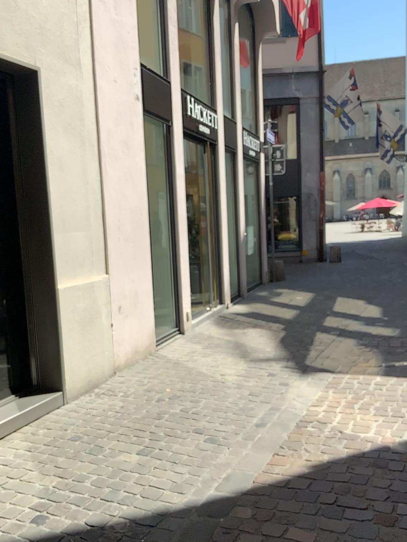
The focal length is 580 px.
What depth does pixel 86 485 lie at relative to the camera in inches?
114

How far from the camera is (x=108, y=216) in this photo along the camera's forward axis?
4793 mm

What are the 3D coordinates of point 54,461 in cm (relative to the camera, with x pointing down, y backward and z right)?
(106, -317, -83)

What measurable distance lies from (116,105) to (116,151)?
39 cm

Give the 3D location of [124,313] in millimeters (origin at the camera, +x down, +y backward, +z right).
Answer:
(360, -4907, -673)

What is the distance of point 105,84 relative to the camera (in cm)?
484

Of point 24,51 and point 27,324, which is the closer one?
point 24,51

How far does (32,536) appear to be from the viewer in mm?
2444

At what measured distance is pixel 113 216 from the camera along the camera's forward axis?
486 cm

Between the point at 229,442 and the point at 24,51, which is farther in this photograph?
the point at 24,51

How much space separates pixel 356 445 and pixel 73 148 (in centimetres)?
291

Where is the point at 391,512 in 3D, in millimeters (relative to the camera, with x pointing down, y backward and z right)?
(1062, -2536, 824)

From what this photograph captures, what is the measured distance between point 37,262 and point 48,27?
165 cm

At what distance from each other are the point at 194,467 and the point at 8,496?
0.95 meters

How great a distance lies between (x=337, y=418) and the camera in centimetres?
365

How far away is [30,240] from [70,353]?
91 cm

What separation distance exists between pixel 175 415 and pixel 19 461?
1.04 metres

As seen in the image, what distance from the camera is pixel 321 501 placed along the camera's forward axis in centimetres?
265

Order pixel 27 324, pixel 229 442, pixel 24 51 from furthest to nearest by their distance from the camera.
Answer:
pixel 27 324
pixel 24 51
pixel 229 442

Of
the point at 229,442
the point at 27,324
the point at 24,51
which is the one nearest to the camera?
the point at 229,442

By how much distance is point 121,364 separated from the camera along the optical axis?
4876 millimetres

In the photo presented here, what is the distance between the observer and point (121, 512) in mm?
2641
